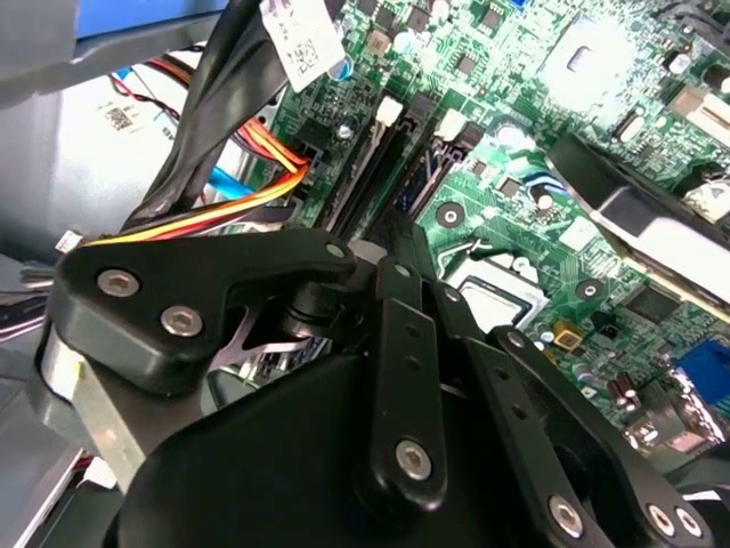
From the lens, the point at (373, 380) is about 8 centimeters away.
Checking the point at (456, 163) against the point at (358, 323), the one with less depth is the point at (358, 323).
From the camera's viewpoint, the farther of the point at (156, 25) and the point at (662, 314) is the point at (662, 314).
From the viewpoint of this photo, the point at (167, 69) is 11 centimeters away.
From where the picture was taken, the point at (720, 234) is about 12 centimeters away.
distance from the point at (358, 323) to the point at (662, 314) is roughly 17 centimeters
